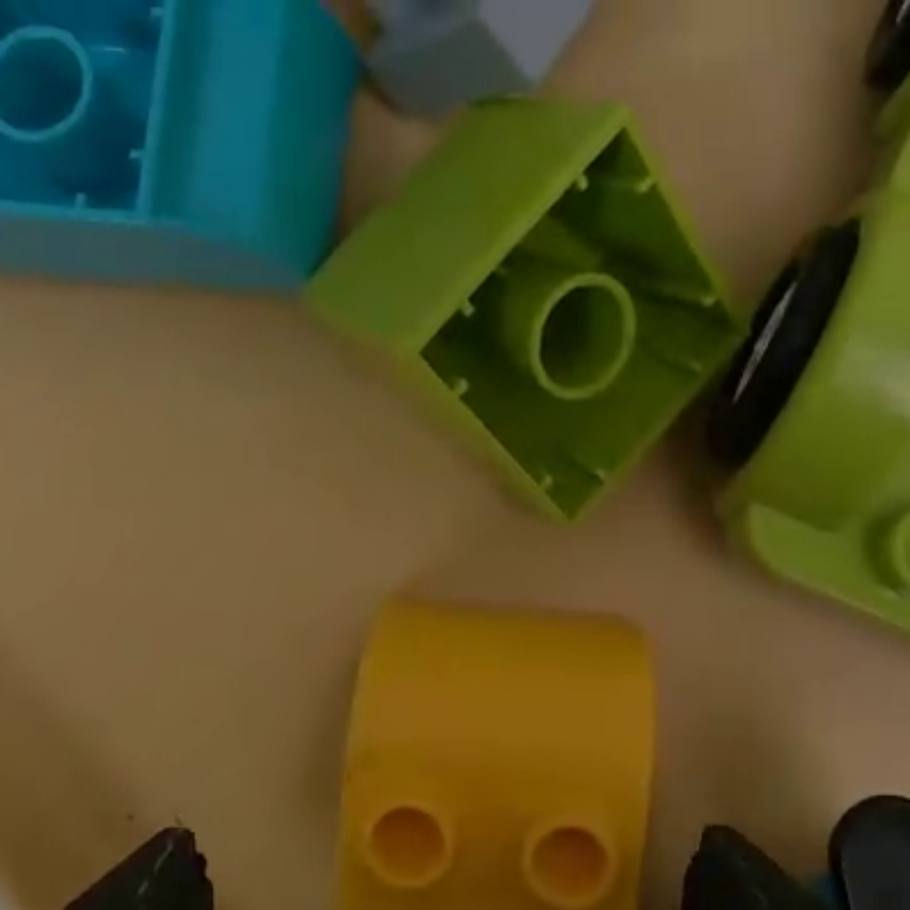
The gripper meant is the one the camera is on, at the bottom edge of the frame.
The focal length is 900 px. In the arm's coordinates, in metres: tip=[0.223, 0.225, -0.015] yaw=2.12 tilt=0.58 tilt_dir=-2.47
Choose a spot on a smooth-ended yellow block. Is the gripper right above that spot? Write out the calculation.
Smooth-ended yellow block: at (498, 741)
Where the gripper would land: (441, 881)
Gap right in the picture: about 0.006 m
Gap up in the picture: about 0.015 m
Picture right, in the arm's axes = (cos(yaw), sin(yaw)) = (cos(2.12), sin(2.12)) = (-0.522, 0.853)
Picture up, in the arm's axes = (-sin(yaw), cos(yaw)) = (-0.853, -0.522)
Move = gap right * picture right + gap up * picture up = 0.006 * (-0.522, 0.853) + 0.015 * (-0.853, -0.522) = (-0.016, -0.003) m
Goal = tip + move = (0.223, 0.225) + (-0.016, -0.003) = (0.207, 0.222) m
Length of the move = sqrt((-0.016)^2 + (-0.003)^2) = 0.016 m
Lined up (within 0.02 m)? 0.016 < 0.02, so yes
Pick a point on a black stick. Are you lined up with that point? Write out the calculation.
Black stick: at (904, 895)
Where the gripper would land: (441, 881)
Gap right in the picture: about 0.045 m
Gap up in the picture: about 0.001 m
Picture right, in the arm's axes = (cos(yaw), sin(yaw)) = (cos(2.12), sin(2.12)) = (-0.522, 0.853)
Picture up, in the arm's axes = (-sin(yaw), cos(yaw)) = (-0.853, -0.522)
Move = gap right * picture right + gap up * picture up = 0.045 * (-0.522, 0.853) + 0.001 * (-0.853, -0.522) = (-0.024, 0.038) m
Goal = tip + move = (0.223, 0.225) + (-0.024, 0.038) = (0.199, 0.263) m
Length of the move = sqrt((-0.024)^2 + 0.038^2) = 0.045 m
Lined up (within 0.02 m)? 0.045 >= 0.02, so no
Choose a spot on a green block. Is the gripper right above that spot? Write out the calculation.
Green block: at (544, 308)
Where the gripper would land: (441, 881)
Gap right in the picture: about 0.011 m
Gap up in the picture: about 0.059 m
Picture right, in the arm's axes = (cos(yaw), sin(yaw)) = (cos(2.12), sin(2.12)) = (-0.522, 0.853)
Picture up, in the arm's axes = (-sin(yaw), cos(yaw)) = (-0.853, -0.522)
Move = gap right * picture right + gap up * picture up = 0.011 * (-0.522, 0.853) + 0.059 * (-0.853, -0.522) = (-0.056, -0.021) m
Goal = tip + move = (0.223, 0.225) + (-0.056, -0.021) = (0.167, 0.204) m
Length of the move = sqrt((-0.056)^2 + (-0.021)^2) = 0.060 m
Lined up (within 0.02 m)? 0.060 >= 0.02, so no
